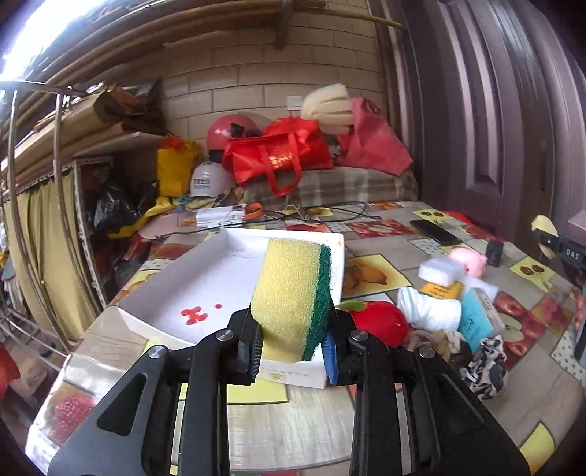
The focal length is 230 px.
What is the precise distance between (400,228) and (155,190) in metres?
0.951

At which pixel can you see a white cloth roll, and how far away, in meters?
[429,311], 0.211 meters

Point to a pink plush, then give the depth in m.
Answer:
[471,260], 0.273 m

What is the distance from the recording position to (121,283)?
81.8 cm

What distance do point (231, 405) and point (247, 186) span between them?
0.770m

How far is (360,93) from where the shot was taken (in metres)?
1.032

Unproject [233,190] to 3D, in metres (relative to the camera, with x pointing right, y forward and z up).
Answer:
(-0.246, 0.936, 0.211)

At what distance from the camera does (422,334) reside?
17.2cm

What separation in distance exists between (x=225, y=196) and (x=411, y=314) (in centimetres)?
84.5

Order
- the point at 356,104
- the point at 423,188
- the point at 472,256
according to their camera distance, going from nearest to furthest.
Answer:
the point at 472,256
the point at 356,104
the point at 423,188

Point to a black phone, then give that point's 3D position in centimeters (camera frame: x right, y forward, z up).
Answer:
(434, 233), at (37.2, 49.6, 1.7)

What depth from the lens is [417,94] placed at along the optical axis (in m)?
0.741

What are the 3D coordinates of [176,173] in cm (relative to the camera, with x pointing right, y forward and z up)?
(-48.0, 83.7, 27.8)

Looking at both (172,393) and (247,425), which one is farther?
(247,425)

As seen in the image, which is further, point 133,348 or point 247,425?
point 133,348

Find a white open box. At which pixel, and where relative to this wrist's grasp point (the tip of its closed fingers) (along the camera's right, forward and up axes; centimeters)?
(205,278), offset (-13.8, 21.7, -2.9)

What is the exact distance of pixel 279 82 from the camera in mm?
977

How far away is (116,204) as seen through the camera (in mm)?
741

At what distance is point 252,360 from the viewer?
0.228ft

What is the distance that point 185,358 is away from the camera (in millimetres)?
67

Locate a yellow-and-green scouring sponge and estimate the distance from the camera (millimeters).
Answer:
[291, 293], 80 millimeters

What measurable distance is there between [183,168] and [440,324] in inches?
38.92

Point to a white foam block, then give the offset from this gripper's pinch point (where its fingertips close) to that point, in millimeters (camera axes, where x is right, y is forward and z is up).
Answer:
(441, 273), offset (199, 115, -9)
